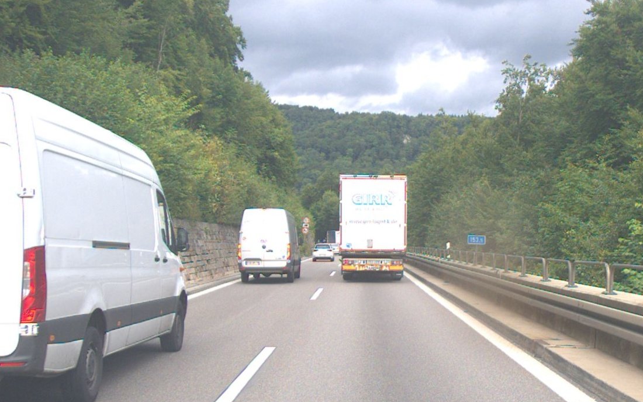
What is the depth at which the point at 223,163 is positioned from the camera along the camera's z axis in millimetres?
44280

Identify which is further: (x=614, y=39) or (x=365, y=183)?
(x=614, y=39)

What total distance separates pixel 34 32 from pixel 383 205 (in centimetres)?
2119

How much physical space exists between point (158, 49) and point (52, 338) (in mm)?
64871

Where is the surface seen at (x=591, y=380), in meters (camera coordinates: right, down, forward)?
(2.95, 1.86, 10.07)

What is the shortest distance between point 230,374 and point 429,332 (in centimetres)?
595

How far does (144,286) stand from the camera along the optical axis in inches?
426

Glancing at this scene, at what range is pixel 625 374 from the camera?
980 cm

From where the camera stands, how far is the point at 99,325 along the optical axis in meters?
8.96

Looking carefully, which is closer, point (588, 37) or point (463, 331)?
point (463, 331)

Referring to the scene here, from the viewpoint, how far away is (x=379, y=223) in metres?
35.1

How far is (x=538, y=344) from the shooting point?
13.3 m

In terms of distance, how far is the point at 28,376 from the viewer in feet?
20.8

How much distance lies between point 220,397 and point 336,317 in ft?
32.6

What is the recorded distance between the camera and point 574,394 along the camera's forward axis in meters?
9.41

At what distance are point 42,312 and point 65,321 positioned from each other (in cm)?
50

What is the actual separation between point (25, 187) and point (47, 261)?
60 cm

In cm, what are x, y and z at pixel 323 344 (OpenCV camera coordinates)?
(3, 207, 1419)

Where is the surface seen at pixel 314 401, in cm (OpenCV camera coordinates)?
(-7, 182, 895)

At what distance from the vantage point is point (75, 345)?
8.21m

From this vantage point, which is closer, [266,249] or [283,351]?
[283,351]

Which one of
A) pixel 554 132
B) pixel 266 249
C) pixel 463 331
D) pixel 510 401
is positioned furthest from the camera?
pixel 554 132

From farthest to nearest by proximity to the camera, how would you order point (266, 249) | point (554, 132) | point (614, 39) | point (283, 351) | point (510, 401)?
point (554, 132), point (614, 39), point (266, 249), point (283, 351), point (510, 401)
